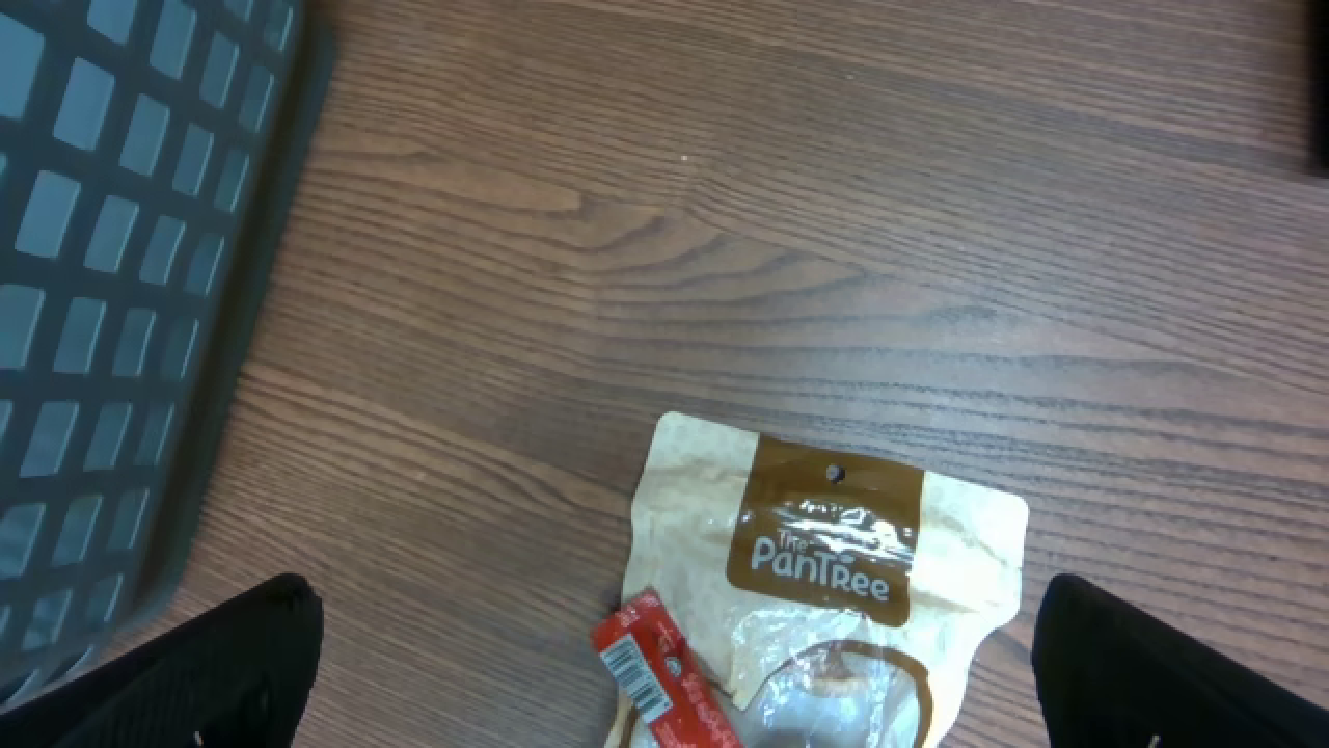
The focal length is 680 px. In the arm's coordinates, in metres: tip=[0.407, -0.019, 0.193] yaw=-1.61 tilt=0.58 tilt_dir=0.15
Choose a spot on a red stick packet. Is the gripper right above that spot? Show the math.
Red stick packet: at (638, 640)
Where the gripper would land: (718, 507)
Offset right in the image ≈ -0.032 m
Offset up in the image ≈ -0.053 m
Image right, in the arm's axes = (cos(yaw), sin(yaw)) = (cos(-1.61), sin(-1.61)) = (-0.039, -0.999)
Image up, in the arm's axes = (-sin(yaw), cos(yaw)) = (0.999, -0.039)
Move = offset right · image right + offset up · image up = -0.032 · (-0.039, -0.999) + (-0.053) · (0.999, -0.039) = (-0.052, 0.034) m
New position = tip + move = (0.407, -0.019) + (-0.052, 0.034) = (0.355, 0.015) m
Distance to move = √((-0.052)² + 0.034²) = 0.062 m
Lined up (within 0.02 m)? 0.062 ≥ 0.02, so no
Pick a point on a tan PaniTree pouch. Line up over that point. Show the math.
Tan PaniTree pouch: at (827, 559)
Where the gripper would land: (718, 507)
Offset right in the image ≈ 0.043 m
Offset up in the image ≈ -0.018 m
Image right, in the arm's axes = (cos(yaw), sin(yaw)) = (cos(-1.61), sin(-1.61)) = (-0.039, -0.999)
Image up, in the arm's axes = (-sin(yaw), cos(yaw)) = (0.999, -0.039)
Move = offset right · image right + offset up · image up = 0.043 · (-0.039, -0.999) + (-0.018) · (0.999, -0.039) = (-0.020, -0.042) m
New position = tip + move = (0.407, -0.019) + (-0.020, -0.042) = (0.387, -0.061) m
Distance to move = √((-0.020)² + (-0.042)²) = 0.047 m
Already lined up (within 0.02 m)? 0.047 ≥ 0.02, so no
